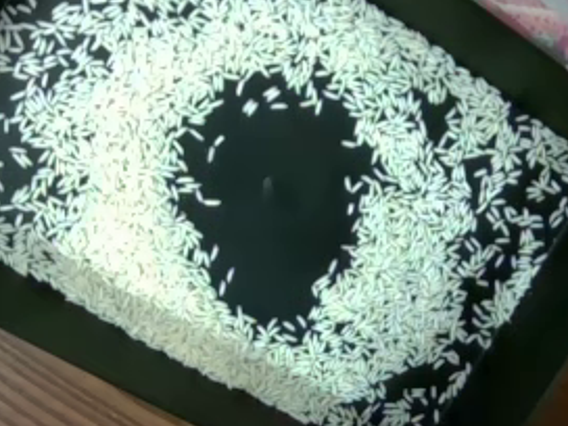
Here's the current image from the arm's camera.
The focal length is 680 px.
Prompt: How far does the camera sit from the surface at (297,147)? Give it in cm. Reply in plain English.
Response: Estimated at 28.2 cm.

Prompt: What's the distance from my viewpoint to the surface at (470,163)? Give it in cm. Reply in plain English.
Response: Looks like 29.3 cm.

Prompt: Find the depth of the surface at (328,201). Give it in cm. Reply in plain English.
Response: Roughly 28.7 cm.

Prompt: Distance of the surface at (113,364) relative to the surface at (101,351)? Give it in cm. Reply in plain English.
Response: Looks like 0.7 cm.

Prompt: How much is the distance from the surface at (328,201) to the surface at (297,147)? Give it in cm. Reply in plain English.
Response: 2.6 cm

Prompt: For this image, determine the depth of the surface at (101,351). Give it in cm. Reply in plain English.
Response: It's about 27.4 cm away.

